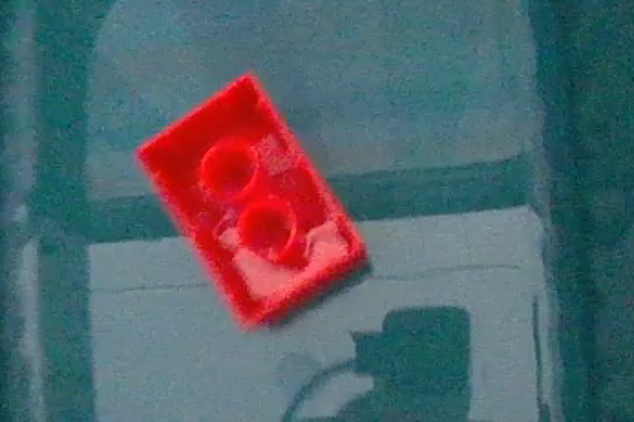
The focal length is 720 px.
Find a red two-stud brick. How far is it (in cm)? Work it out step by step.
Pixel: (251, 200)
Edges: (192, 112), (309, 293)
Size in pixels = √((309 − 192)² + (293 − 112)²) = 216 px
True size ≈ 4.9 cm
Distance from the camera = focal length × true size / size in pixels = 720 × 4.9 / 216 = 16.3 cm
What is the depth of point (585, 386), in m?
0.163
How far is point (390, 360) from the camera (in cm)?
17.2
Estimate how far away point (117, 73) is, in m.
0.185
